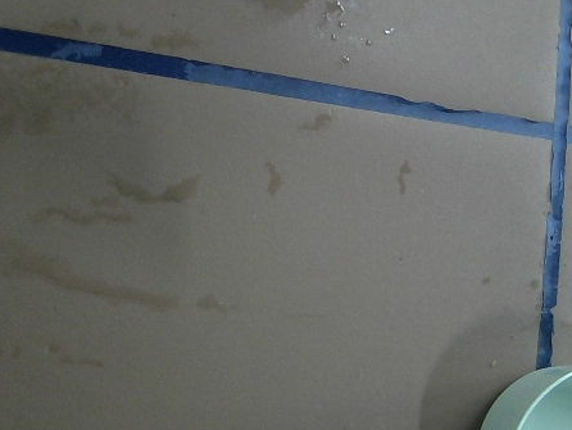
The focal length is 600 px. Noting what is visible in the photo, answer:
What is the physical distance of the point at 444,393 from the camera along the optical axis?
312mm

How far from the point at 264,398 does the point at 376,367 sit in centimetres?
6.0

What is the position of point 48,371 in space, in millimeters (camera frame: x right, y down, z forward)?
(-105, 69, 270)

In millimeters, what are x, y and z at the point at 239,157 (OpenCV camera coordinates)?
(-23, -28, 294)

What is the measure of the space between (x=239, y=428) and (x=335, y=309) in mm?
74

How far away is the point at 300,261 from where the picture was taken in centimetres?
29.8

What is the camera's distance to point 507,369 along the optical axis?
321mm

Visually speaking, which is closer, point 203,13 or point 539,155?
point 203,13

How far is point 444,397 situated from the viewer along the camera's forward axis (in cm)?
31.2

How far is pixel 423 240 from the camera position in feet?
1.028

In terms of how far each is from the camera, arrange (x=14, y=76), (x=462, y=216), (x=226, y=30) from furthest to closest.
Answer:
(x=462, y=216) → (x=226, y=30) → (x=14, y=76)

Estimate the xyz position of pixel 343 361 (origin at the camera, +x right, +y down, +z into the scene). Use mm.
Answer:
(29, 75, 300)

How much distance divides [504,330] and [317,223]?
123 millimetres

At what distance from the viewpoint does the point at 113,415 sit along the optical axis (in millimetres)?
275

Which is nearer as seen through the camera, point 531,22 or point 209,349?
point 209,349

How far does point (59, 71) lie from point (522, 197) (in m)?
0.245

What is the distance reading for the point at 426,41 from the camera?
0.319 m

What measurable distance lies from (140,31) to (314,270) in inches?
5.51

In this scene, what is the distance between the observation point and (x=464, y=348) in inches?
12.43

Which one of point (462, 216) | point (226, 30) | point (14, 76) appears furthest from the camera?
point (462, 216)

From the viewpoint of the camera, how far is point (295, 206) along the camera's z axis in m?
0.299

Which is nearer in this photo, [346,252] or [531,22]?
[346,252]

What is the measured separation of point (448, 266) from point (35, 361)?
206 millimetres
